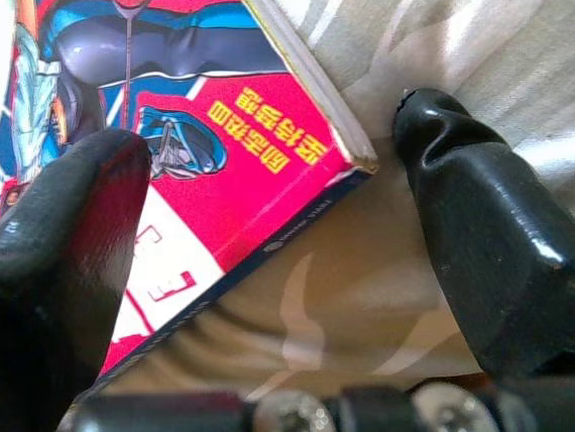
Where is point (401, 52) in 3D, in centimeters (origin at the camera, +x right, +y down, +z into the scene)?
(2.7, -3.9, 9.6)

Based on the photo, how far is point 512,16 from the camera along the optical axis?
8.3 centimetres

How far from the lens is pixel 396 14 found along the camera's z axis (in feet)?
0.306

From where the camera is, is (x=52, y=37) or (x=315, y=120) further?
(x=52, y=37)

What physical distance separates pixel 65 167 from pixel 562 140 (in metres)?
0.097

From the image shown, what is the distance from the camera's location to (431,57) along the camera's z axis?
9.3cm

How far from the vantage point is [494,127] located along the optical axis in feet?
0.297

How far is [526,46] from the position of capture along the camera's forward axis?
0.275 ft

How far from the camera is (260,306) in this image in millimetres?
127

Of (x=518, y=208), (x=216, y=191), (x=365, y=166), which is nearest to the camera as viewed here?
(x=518, y=208)

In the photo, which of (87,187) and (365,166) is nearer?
(87,187)

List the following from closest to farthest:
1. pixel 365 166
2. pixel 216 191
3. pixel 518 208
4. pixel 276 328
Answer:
pixel 518 208 < pixel 365 166 < pixel 216 191 < pixel 276 328

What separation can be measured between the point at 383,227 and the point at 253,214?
3.3 centimetres

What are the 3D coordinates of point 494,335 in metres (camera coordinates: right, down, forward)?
(0.033, 0.019, 0.066)

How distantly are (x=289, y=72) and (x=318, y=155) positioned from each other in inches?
0.80

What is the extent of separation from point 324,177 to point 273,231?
20 millimetres

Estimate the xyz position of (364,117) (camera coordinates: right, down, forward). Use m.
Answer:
(0.020, -0.026, 0.104)

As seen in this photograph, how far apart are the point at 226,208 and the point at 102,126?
59 mm

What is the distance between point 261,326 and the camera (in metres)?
0.131

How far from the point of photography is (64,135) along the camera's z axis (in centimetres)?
14.3

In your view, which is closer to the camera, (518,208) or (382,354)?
(518,208)

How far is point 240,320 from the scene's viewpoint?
13.3 cm

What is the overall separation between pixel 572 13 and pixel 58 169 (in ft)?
0.326
